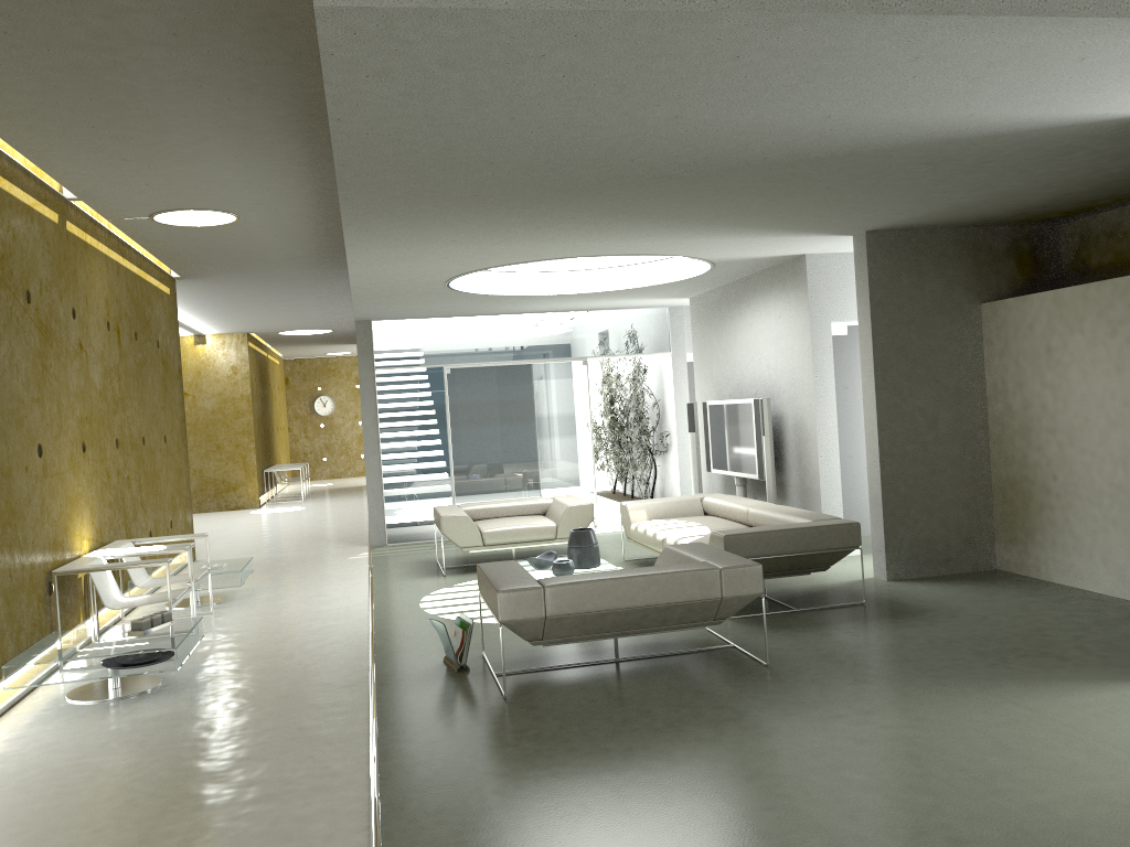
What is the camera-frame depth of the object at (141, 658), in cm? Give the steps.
Edges: (117, 663), (166, 655)
True size parallel to the image plane ≈ 28.9 cm
Size in the image = sqrt((166 - 117)^2 + (663 - 655)^2) = 50 px
Focal length ≈ 980 px
Distance from the camera = focal length * true size / size in the image = 980 * 28.9 / 50 = 566.4 cm
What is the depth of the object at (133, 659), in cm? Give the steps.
Edges: (101, 664), (174, 655)
True size parallel to the image plane ≈ 42.4 cm
Size in the image = sqrt((174 - 101)^2 + (664 - 655)^2) = 74 px
Distance from the camera = focal length * true size / size in the image = 980 * 42.4 / 74 = 561.5 cm
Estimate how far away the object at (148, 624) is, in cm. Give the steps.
Edges: (126, 631), (172, 616)
True size parallel to the image plane ≈ 30.3 cm
Size in the image = sqrt((172 - 126)^2 + (631 - 616)^2) = 48 px
Distance from the camera = focal length * true size / size in the image = 980 * 30.3 / 48 = 618.6 cm
